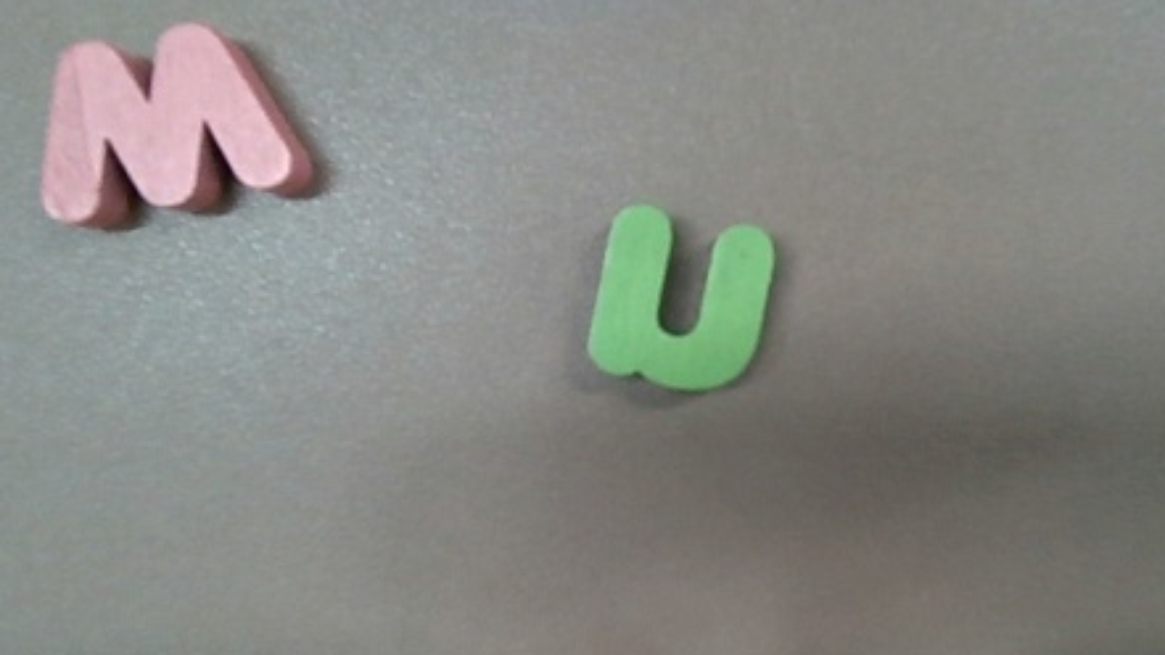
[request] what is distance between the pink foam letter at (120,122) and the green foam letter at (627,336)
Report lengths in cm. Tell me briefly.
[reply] About 7.7 cm apart.
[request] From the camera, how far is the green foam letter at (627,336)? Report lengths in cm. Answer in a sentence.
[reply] Its depth is about 14.4 cm.
